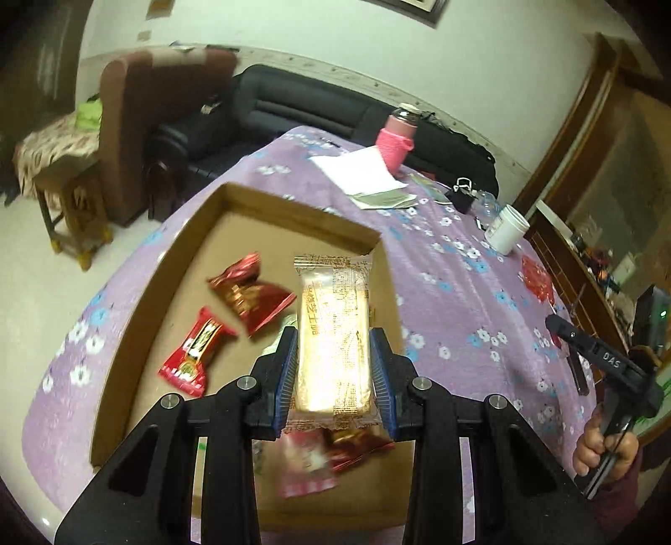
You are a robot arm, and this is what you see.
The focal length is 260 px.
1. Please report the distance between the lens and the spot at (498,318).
362 millimetres.
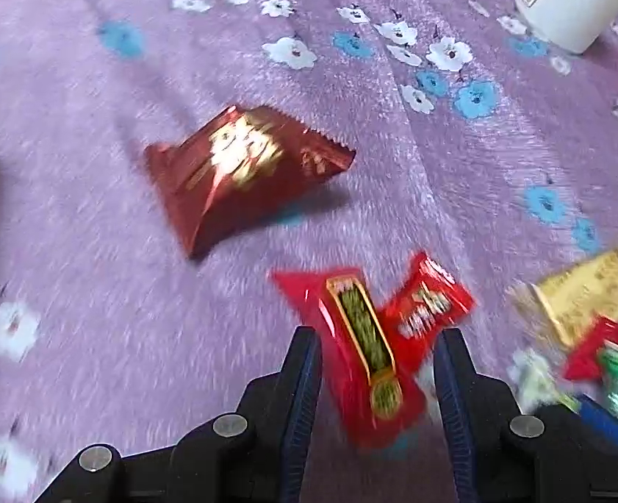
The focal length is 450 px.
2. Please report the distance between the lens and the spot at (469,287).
186 millimetres.
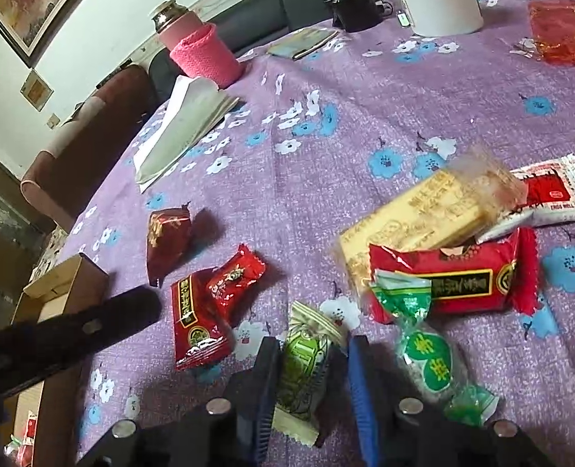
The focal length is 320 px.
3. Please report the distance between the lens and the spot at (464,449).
54 millimetres.
